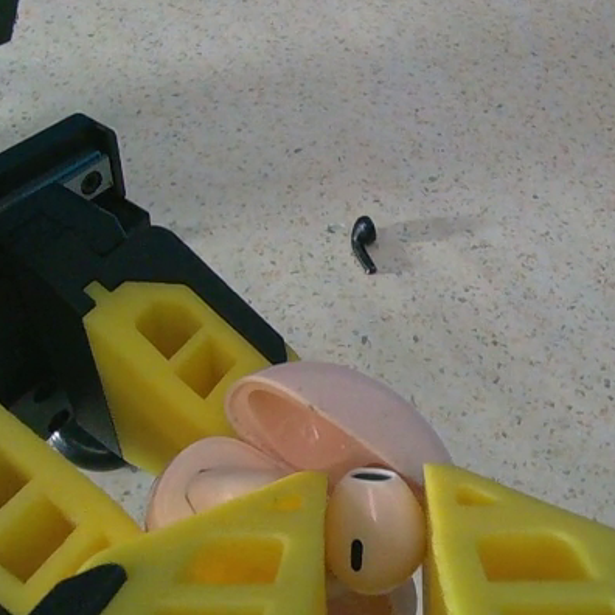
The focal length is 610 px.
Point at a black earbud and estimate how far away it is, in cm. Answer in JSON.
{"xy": [365, 232], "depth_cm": 33.5}
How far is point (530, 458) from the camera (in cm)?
28.1
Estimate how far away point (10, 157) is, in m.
0.13
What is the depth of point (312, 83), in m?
0.41
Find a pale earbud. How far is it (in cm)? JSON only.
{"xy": [375, 519], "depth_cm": 8.2}
